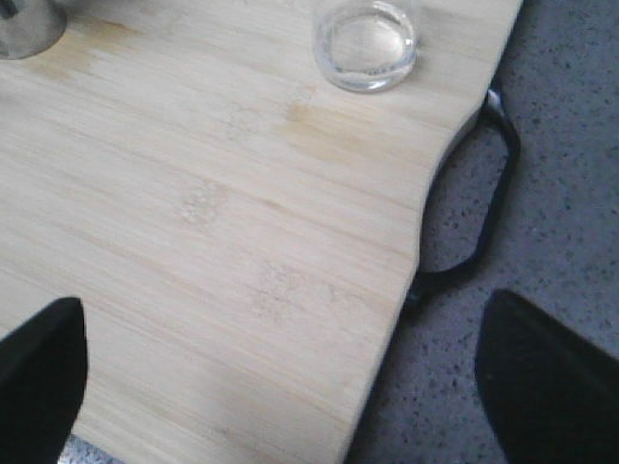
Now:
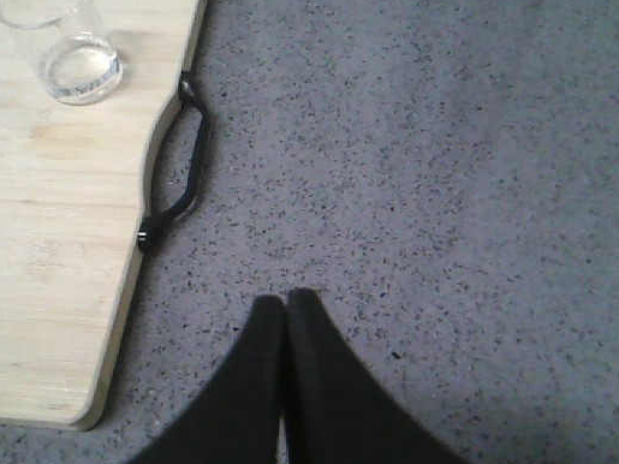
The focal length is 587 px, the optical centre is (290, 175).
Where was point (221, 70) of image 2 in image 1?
[536, 85]
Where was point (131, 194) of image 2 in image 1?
[404, 235]
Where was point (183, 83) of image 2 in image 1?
[491, 95]
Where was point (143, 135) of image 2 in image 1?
[430, 154]
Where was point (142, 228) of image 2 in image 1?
[412, 290]
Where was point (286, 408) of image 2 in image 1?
on the gripper
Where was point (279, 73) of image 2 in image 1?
out of view
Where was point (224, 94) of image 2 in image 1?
[536, 120]
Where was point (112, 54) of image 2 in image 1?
[410, 37]
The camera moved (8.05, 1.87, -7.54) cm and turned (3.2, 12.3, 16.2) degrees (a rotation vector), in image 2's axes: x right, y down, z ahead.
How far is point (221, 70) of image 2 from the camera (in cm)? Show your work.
Same point in image 1: (536, 85)
Lens distortion: small
Corrected for the turn = (536, 85) rotated by (-3.2, -12.3, -16.2) degrees = (371, 79)
Shift in x = 371 - 221 = 150 px
Pixels from centre = 371 - 290 = 81 px
Depth = (focal length × move right - pixels from centre × move ahead) / shift = (587 × 8.05 - 81 × (-7.54)) / 150 = (4725.35 - (-610.74)) / 150 = 5336.09 / 150 = 35.6 cm
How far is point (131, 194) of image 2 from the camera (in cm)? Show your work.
Same point in image 1: (404, 235)
Lens distortion: small
Corrected for the turn = (404, 235) rotated by (-3.2, -12.3, -16.2) degrees = (295, 250)
Shift in x = 295 - 131 = 164 px
Pixels from centre = 295 - 290 = 5 px
Depth = (focal length × move right - pixels from centre × move ahead) / shift = (587 × 8.05 - 5 × (-7.54)) / 164 = (4725.35 - (-37.7)) / 164 = 4763.05 / 164 = 29.0 cm
